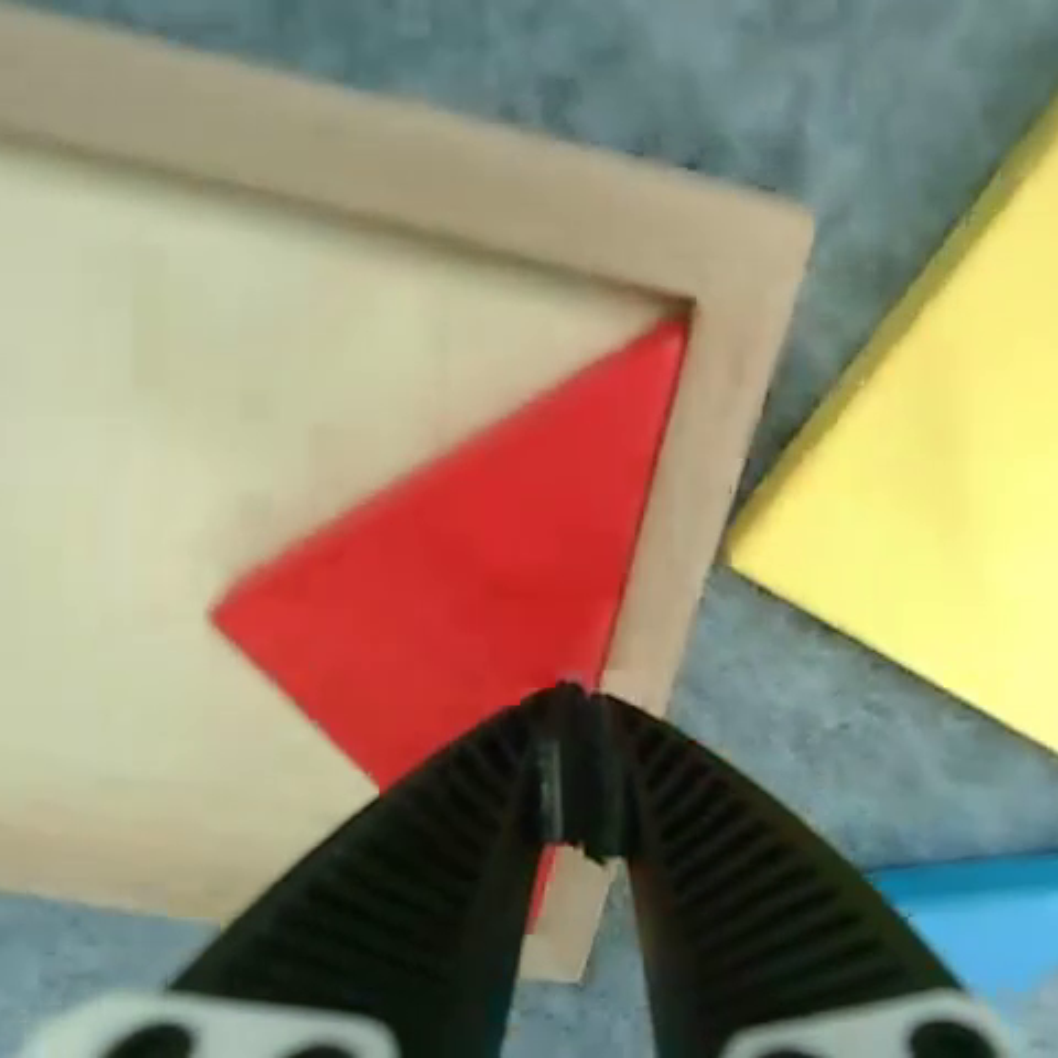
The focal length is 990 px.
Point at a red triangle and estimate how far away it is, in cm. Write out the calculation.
Position in the image: (470, 574)
Opposite edges: (439, 456), (572, 677)
Apparent size = √((572 - 439)² + (677 - 456)²) = 258 px
Physical size ≈ 3.3 cm
Depth = focal length · physical size / apparent size = 990 · 3.3 / 258 = 12.7 cm
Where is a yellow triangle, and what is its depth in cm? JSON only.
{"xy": [999, 444], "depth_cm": 10.9}
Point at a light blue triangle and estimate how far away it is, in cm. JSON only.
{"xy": [999, 915], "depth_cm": 14.8}
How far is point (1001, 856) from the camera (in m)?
0.151
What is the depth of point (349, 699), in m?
0.129
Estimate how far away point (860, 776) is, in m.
0.145
